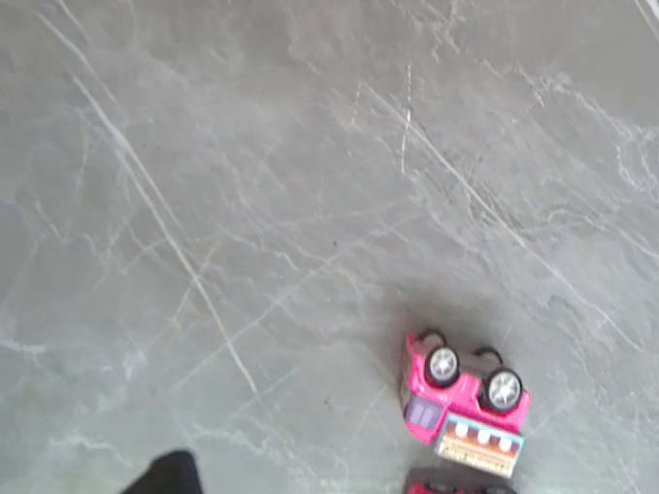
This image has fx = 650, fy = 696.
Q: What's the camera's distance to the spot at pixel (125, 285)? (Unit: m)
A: 0.255m
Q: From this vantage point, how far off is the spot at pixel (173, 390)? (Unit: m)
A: 0.256m
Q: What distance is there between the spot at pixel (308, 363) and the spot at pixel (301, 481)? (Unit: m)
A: 0.037m
